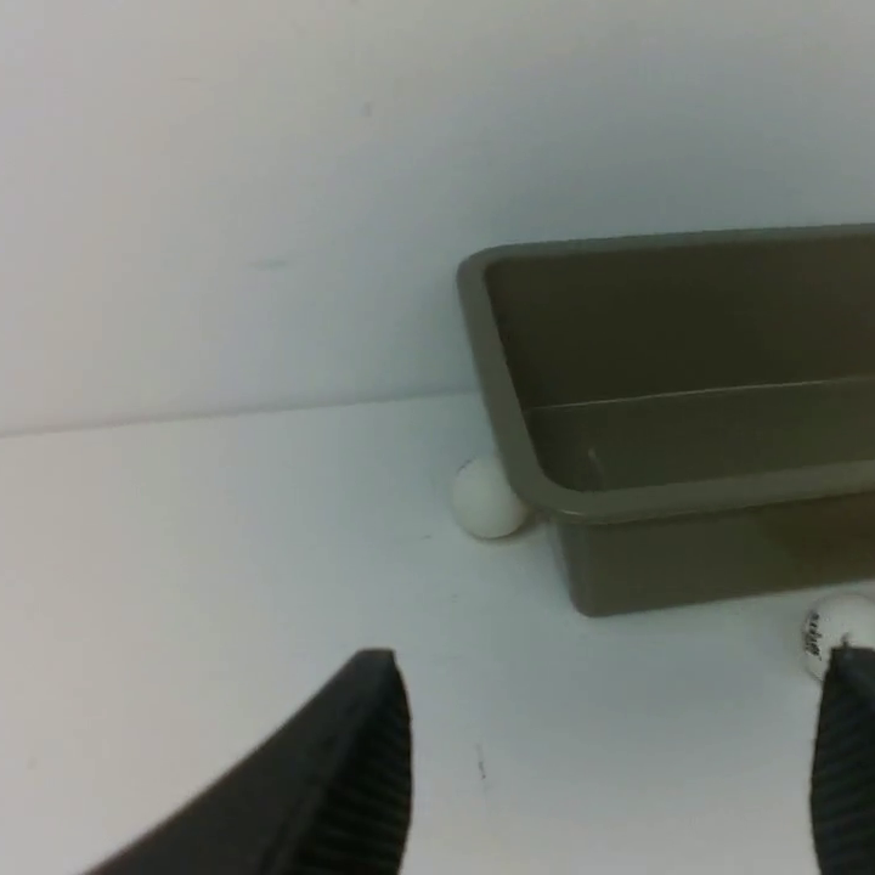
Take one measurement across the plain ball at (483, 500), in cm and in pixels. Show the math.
True size ≈ 3.9 cm
Opposite edges: (464, 465), (504, 536)
Size in pixels = √((504 - 464)² + (536 - 465)²) = 81 px
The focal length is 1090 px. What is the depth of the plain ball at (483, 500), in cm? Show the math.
Distance = focal length · true size / size in pixels = 1090 · 3.9 / 81 = 52.5 cm
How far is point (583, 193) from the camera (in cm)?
58.5
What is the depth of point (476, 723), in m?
0.446
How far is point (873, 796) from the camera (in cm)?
10.0
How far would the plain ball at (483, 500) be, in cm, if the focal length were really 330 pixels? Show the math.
Distance = focal length · true size / size in pixels = 330 · 3.9 / 81 = 15.9 cm
